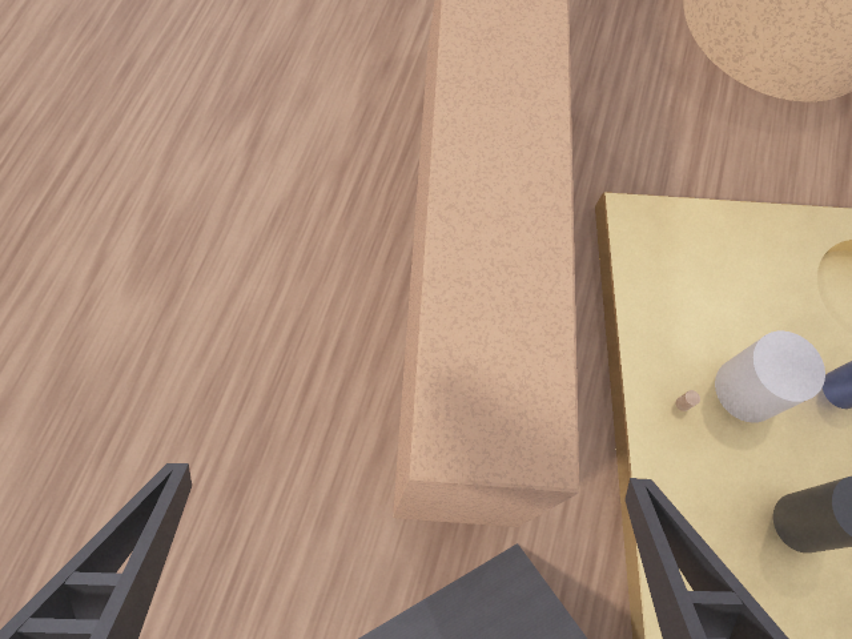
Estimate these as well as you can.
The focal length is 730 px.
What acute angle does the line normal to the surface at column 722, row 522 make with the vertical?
0°

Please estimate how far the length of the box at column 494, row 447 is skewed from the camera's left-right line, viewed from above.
87°

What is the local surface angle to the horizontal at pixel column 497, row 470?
0°

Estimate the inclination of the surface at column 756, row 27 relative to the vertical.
1°

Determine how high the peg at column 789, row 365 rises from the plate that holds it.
3 cm

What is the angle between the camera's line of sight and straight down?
23°

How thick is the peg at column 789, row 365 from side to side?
2 cm

